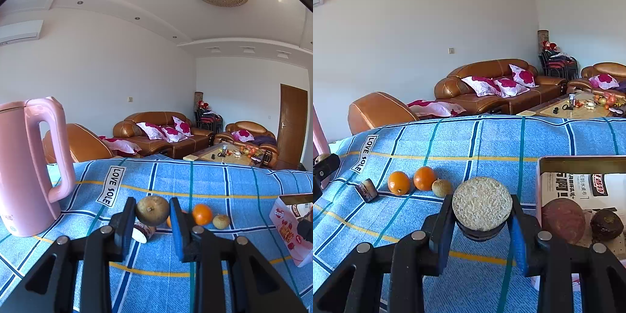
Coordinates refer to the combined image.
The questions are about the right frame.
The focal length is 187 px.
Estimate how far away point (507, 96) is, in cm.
225.6
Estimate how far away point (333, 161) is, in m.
0.16
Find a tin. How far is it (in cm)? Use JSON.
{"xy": [598, 161], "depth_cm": 21.1}
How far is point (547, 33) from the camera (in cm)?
348.7
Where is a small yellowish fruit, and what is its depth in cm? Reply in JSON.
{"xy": [441, 187], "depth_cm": 24.3}
